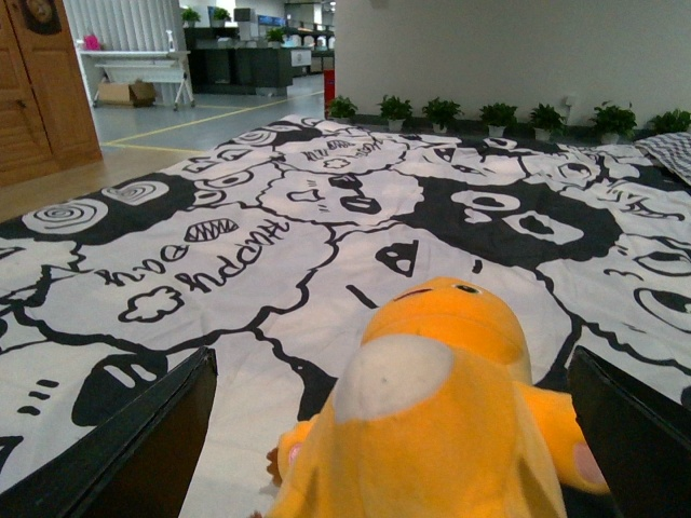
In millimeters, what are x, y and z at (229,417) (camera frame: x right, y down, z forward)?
(-87, 115, 321)

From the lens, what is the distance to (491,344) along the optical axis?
0.813 ft

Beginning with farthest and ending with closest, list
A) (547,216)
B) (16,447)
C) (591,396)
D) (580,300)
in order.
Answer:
1. (547,216)
2. (580,300)
3. (16,447)
4. (591,396)

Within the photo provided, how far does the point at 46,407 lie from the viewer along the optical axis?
32.6cm

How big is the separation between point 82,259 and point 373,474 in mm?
539

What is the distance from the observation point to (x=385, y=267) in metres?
0.541

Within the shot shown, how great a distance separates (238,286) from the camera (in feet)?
1.636

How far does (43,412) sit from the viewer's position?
1.056 ft

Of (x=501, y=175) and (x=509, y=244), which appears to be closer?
(x=509, y=244)

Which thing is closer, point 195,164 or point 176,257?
point 176,257

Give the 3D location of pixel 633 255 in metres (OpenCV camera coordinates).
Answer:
(0.390, -0.012, 0.578)

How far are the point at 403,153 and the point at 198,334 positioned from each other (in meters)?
0.792

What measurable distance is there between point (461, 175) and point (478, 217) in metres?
0.255

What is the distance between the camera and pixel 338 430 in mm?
162

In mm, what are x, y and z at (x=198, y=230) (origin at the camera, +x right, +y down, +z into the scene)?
(-222, -51, 646)

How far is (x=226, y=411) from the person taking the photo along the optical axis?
325 mm

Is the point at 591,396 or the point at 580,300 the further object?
the point at 580,300

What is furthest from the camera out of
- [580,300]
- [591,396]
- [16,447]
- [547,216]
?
[547,216]

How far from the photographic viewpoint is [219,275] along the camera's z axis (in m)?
0.521

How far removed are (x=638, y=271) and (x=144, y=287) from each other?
59.8cm

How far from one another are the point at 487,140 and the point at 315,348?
1.040 meters

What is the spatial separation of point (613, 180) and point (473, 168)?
0.291m

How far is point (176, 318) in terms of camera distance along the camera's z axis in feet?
1.429
